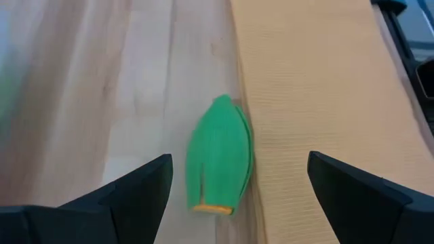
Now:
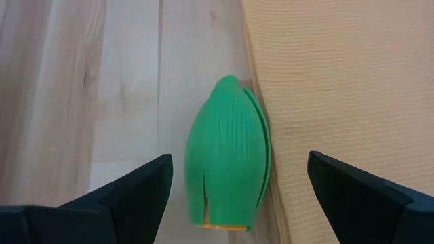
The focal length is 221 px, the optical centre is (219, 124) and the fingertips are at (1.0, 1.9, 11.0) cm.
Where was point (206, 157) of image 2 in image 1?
[204, 155]
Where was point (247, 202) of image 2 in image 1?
[233, 190]
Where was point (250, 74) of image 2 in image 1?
[240, 95]
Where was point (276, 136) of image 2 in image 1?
[258, 145]
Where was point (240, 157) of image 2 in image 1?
[230, 156]
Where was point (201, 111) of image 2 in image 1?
[201, 120]
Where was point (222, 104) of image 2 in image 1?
[218, 116]
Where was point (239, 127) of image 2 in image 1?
[230, 134]
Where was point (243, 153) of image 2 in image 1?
[233, 153]
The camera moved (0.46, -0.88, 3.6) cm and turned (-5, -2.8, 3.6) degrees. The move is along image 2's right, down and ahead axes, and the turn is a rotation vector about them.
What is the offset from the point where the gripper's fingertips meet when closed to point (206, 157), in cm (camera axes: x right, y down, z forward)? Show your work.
Same point in image 1: (204, 155)
Lens distortion: small
Corrected for the turn = (204, 155) rotated by (5, 2.8, -3.6) degrees = (216, 136)
Parallax in y = 136 − 157 = -21 px
Pixels from centre = 136 − 124 = 12 px
Depth = (focal length × move down − pixels from centre × move ahead) ÷ parallax = (221 × (-0.88) − 12 × 3.6) ÷ (-21) = (-194.48 − 43.2) ÷ (-21) = -237.68 ÷ (-21) = 11.3 cm
Right of the camera = (x − centre x) × depth ÷ focal length = (206 − 219) × 11.3 ÷ 221 = -0.7 cm
Down from the camera = (y − centre y) × depth ÷ focal length = (157 − 124) × 11.3 ÷ 221 = 1.7 cm
From the fingertips = (right, down, depth) − fingertips = (-0.7, 1.7, 11.3) − (1.0, 1.9, 11.0) = (-1.7, -0.2, 0.3) cm
Is that point where the fingertips would close? yes
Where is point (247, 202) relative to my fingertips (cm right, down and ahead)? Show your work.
Same point in image 1: (233, 190)
Lens distortion: small
Corrected for the turn = (233, 190) rotated by (5, 2.8, -3.6) degrees = (247, 168)
Parallax in y = 168 − 202 = -34 px
Pixels from centre = 168 − 124 = 44 px
Depth = (focal length × move down − pixels from centre × move ahead) ÷ parallax = (221 × (-0.88) − 44 × 3.6) ÷ (-34) = (-194.48 − 158.4) ÷ (-34) = -352.88 ÷ (-34) = 10.4 cm
Right of the camera = (x − centre x) × depth ÷ focal length = (247 − 219) × 10.4 ÷ 221 = 1.3 cm
Down from the camera = (y − centre y) × depth ÷ focal length = (202 − 124) × 10.4 ÷ 221 = 3.7 cm
From the fingertips = (right, down, depth) − fingertips = (1.3, 3.7, 10.4) − (1.0, 1.9, 11.0) = (0.3, 1.8, -0.6) cm
Is that point where the fingertips would close? maybe
